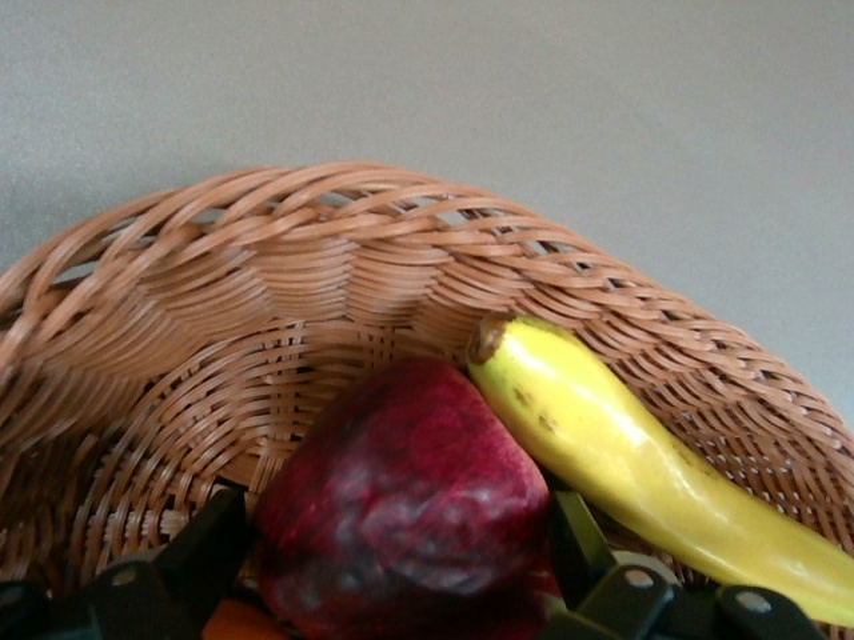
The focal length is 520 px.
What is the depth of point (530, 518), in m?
0.133
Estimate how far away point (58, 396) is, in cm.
12.3
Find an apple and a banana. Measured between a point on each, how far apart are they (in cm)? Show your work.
Apple: pixel (402, 495), depth ~ 12.3 cm
Banana: pixel (601, 455), depth ~ 14.8 cm
Gap across the image ~ 5.6 cm
Depth gap = 14.8 - 12.3 = 2.5 cm
Straight-line distance = sqrt(gap across the image**2 + depth gap**2) = sqrt(5.6**2 + 2.5**2) = 6.1 cm
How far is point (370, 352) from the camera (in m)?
0.172
